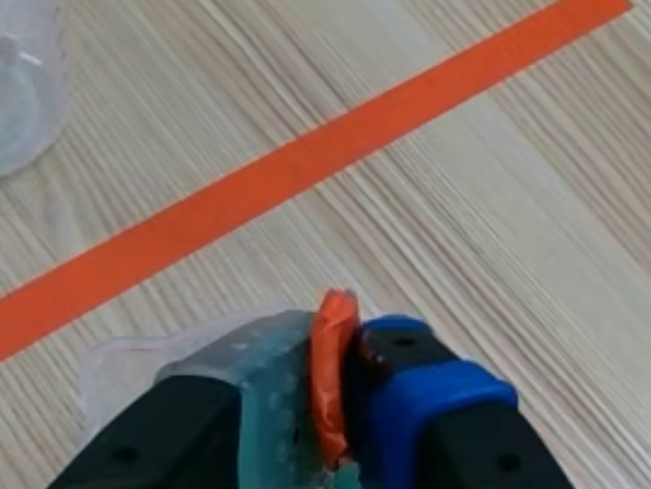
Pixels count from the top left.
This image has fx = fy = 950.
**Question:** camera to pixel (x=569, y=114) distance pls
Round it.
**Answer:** 38 cm.

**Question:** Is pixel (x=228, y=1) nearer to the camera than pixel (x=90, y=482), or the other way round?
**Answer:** Pixel (x=90, y=482).

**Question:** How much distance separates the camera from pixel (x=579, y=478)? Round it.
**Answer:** 30 cm.

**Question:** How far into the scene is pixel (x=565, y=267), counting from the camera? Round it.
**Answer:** 34 cm.

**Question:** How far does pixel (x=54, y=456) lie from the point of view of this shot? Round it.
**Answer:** 30 cm.

